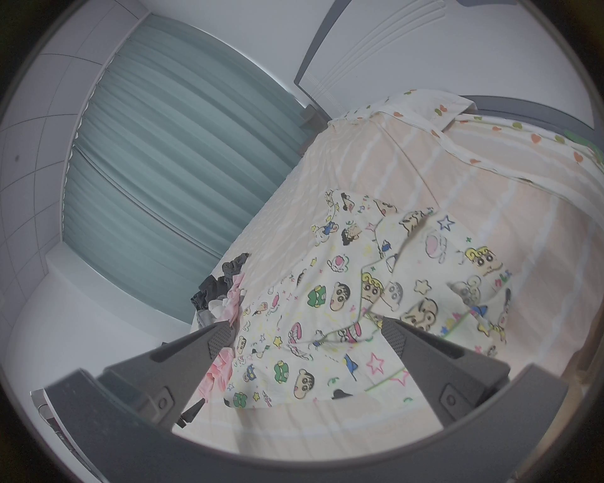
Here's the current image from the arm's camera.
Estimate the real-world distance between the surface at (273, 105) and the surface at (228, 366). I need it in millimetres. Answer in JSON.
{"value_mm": 1787}
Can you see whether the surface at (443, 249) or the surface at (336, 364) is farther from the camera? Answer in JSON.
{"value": "surface at (336, 364)"}
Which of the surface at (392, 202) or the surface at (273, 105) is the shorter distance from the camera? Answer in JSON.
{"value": "surface at (392, 202)"}
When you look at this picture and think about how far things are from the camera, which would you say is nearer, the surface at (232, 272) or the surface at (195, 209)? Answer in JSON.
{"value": "surface at (232, 272)"}
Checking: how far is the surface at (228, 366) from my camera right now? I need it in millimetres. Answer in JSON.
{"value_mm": 398}
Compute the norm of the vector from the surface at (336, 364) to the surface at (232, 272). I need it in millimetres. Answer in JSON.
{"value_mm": 712}
